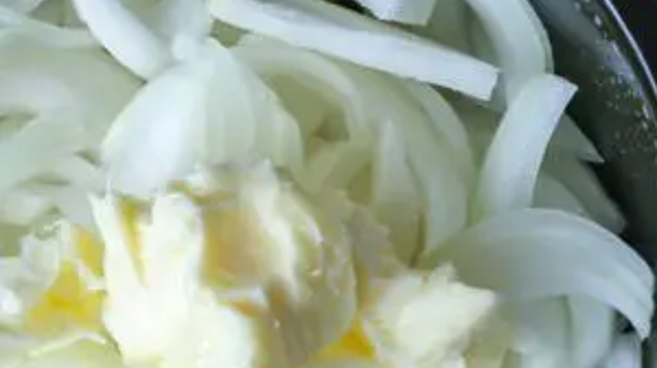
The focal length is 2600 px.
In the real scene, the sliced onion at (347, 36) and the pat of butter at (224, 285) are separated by 69 millimeters, point to point.
